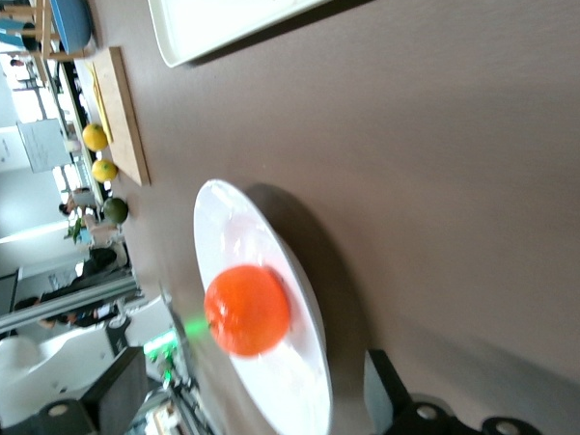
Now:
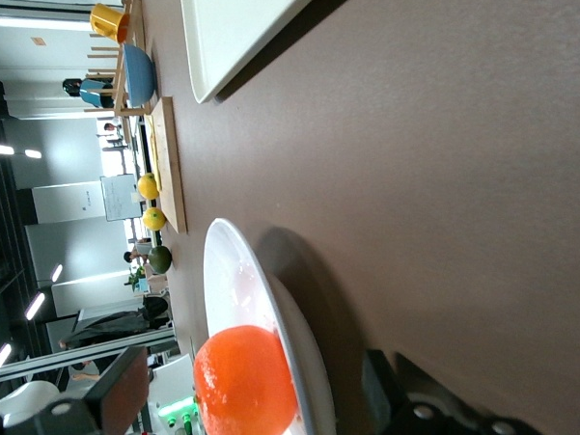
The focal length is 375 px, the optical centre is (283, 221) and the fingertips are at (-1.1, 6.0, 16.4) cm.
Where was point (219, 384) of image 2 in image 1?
[232, 310]
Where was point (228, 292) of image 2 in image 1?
[217, 240]
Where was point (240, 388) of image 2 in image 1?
[249, 311]
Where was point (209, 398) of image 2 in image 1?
[225, 322]
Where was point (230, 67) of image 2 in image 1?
[213, 46]
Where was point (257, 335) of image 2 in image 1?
[256, 271]
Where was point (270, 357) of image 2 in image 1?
[268, 286]
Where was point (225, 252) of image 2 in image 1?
[216, 206]
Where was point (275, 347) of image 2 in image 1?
[271, 279]
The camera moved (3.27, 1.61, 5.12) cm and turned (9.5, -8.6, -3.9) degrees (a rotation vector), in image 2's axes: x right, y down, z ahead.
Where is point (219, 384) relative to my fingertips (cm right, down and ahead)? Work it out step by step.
In image 1: (232, 310)
Lens distortion: small
Corrected for the turn = (232, 310) rotated by (-9.5, 8.6, 3.9) degrees = (279, 376)
Shift in x = 279 - 219 = 60 px
Pixels from centre = 279 - 283 = -4 px
Depth = (focal length * move right - pixels from centre * move ahead) / shift = (375 * 3.27 - (-4) * 5.12) / 60 = (1226.25 - (-20.48)) / 60 = 1246.73 / 60 = 20.8 cm
Right of the camera = (x - centre x) * depth / focal length = (219 - 283) * 20.8 / 375 = -3.5 cm
Down from the camera = (y - centre y) * depth / focal length = (384 - 221) * 20.8 / 375 = 9.0 cm
Offset = (right, down, depth) - fingertips = (-3.5, 9.0, 20.8) - (-1.1, 6.0, 16.4) = (-2.4, 3.0, 4.4) cm
Would the fingertips close on that exact spot? no
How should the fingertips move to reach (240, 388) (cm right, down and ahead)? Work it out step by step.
In image 1: (249, 311)
Lens distortion: small
Corrected for the turn = (249, 311) rotated by (-9.5, 8.6, 3.9) degrees = (297, 379)
Shift in x = 297 - 240 = 57 px
Pixels from centre = 297 - 283 = 14 px
Depth = (focal length * move right - pixels from centre * move ahead) / shift = (375 * 3.27 - 14 * 5.12) / 57 = (1226.25 - 71.68) / 57 = 1154.57 / 57 = 20.3 cm
Right of the camera = (x - centre x) * depth / focal length = (240 - 283) * 20.3 / 375 = -2.3 cm
Down from the camera = (y - centre y) * depth / focal length = (388 - 221) * 20.3 / 375 = 9.0 cm
Offset = (right, down, depth) - fingertips = (-2.3, 9.0, 20.3) - (-1.1, 6.0, 16.4) = (-1.2, 3.0, 3.9) cm
Would the fingertips close on that exact spot? no
